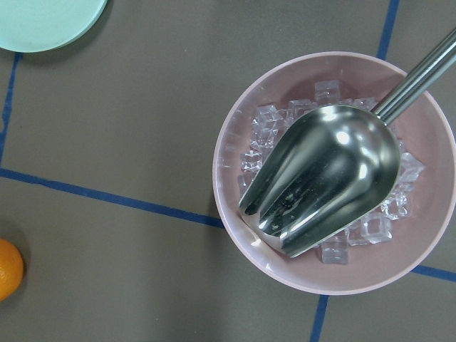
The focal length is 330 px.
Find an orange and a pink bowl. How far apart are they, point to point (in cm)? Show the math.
Orange: pixel (11, 263), depth ~ 36.2 cm
Pink bowl: pixel (375, 265), depth ~ 29.6 cm
Difference in the image plane ~ 37.2 cm
Depth difference = 36.2 - 29.6 = 6.6 cm
Distance = sqrt(difference in the image plane**2 + depth difference**2) = sqrt(37.2**2 + 6.6**2) = 37.8 cm
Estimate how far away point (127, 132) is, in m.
0.378
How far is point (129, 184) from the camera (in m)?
0.379
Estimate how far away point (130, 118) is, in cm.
37.8
